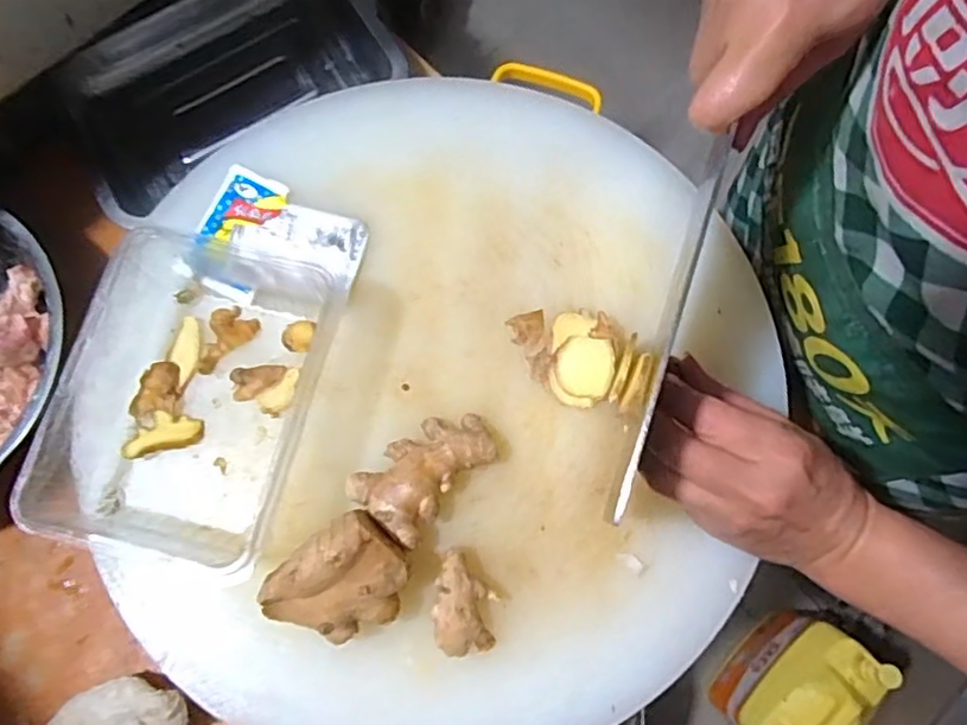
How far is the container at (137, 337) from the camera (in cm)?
37.8
